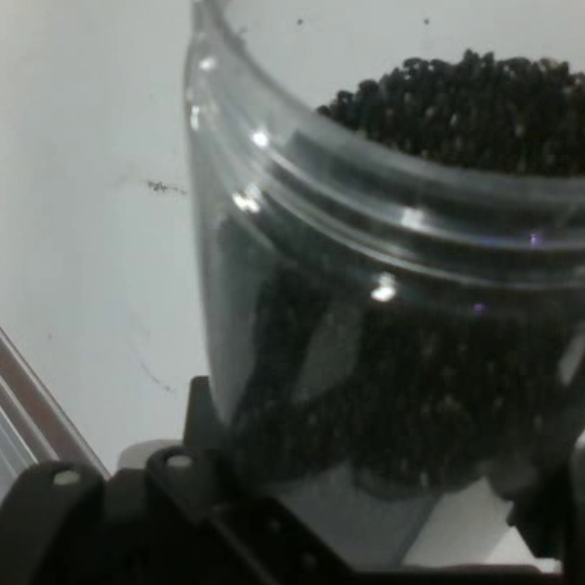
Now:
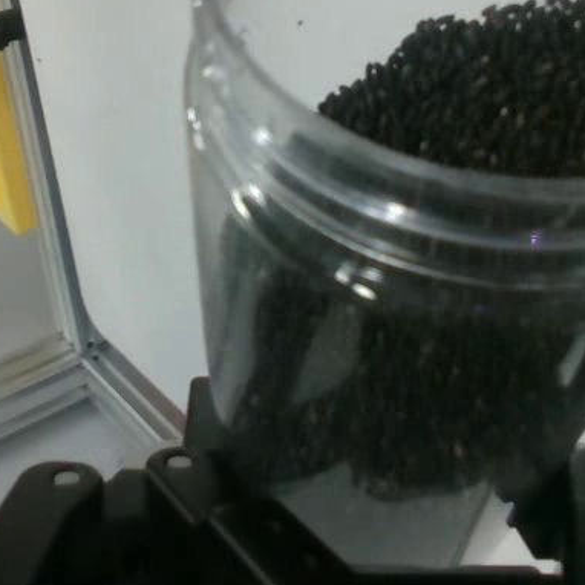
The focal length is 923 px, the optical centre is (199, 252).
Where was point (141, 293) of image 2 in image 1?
[23, 246]
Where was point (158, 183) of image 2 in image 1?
[74, 135]
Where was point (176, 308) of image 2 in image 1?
[58, 267]
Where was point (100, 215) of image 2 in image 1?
out of view
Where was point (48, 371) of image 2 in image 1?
out of view
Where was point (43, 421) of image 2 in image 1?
out of view
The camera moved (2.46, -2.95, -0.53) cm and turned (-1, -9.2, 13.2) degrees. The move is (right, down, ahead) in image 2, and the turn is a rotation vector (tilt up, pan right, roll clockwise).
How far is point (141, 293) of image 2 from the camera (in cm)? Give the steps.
Same point in image 1: (23, 246)
Lens distortion: small
With the camera's turn undone = (23, 246) rotated by (1, 9.2, -13.2) degrees = (173, 253)
Parallax in y = 253 - 293 = -40 px
Pixels from centre = 253 - 252 = 1 px
Depth = (focal length * move down - pixels from centre * move ahead) / parallax = (923 * (-2.95) - 1 * (-0.53)) / (-40) = (-2722.85 - (-0.53)) / (-40) = -2722.32 / (-40) = 68.1 cm
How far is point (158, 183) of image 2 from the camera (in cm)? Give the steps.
Same point in image 1: (74, 135)
Lens distortion: small
With the camera's turn undone = (74, 135) rotated by (1, 9.2, -13.2) degrees = (197, 135)
Parallax in y = 135 - 183 = -48 px
Pixels from centre = 135 - 252 = -117 px
Depth = (focal length * move down - pixels from centre * move ahead) / parallax = (923 * (-2.95) - (-117) * (-0.53)) / (-48) = (-2722.85 - 62.01) / (-48) = -2784.86 / (-48) = 58.0 cm
